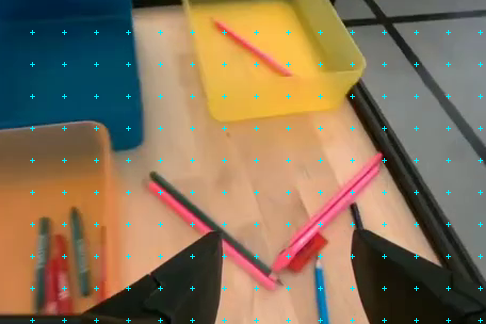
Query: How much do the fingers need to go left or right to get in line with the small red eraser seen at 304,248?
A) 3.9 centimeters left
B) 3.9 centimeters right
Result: B
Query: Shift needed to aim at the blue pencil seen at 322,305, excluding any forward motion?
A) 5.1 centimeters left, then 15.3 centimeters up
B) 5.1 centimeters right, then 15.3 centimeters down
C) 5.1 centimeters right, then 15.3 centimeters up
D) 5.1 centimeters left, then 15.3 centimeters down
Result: B
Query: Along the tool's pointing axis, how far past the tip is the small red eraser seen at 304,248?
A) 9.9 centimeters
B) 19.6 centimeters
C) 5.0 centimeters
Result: B
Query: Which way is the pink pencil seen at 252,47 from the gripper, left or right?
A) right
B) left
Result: B
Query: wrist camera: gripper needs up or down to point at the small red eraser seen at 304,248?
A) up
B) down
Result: B
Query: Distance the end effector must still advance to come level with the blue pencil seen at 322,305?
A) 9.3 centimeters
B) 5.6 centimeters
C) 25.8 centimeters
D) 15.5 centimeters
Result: D
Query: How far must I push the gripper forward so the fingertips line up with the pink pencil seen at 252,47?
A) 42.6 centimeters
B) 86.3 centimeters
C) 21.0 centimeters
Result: A
